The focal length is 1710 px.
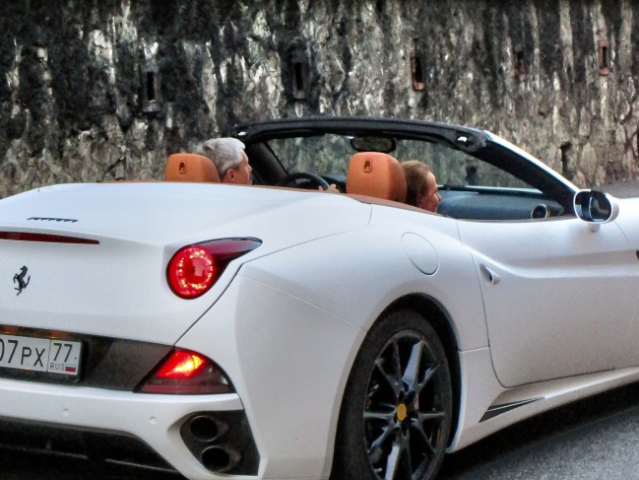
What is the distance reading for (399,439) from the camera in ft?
18.3

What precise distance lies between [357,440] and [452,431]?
0.67m

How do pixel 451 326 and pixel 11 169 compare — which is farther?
pixel 11 169

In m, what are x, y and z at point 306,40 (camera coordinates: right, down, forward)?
(-0.12, -1.80, 15.50)

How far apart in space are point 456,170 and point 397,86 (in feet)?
31.9

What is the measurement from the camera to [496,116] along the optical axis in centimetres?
1803

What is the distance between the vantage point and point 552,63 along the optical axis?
62.0 ft

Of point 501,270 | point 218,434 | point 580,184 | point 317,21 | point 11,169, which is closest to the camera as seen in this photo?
point 218,434

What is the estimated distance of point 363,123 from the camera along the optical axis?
266 inches

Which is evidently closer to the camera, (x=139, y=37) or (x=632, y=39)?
(x=139, y=37)

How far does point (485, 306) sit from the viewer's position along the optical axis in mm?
6003

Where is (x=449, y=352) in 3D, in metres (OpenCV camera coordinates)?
(0.44, 0.38, 5.87)

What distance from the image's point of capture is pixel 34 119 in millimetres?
12742

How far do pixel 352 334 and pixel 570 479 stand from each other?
1.31 meters

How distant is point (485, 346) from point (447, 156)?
3.46ft

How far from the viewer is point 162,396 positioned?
499 centimetres

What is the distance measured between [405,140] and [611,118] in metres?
13.7

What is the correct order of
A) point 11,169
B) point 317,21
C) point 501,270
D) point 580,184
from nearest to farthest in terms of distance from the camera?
point 501,270 < point 11,169 < point 317,21 < point 580,184

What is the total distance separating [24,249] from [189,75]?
29.2 feet

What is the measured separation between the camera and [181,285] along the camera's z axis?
199 inches

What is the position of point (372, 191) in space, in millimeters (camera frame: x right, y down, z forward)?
(190, -173, 6136)

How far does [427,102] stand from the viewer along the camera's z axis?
17036 millimetres
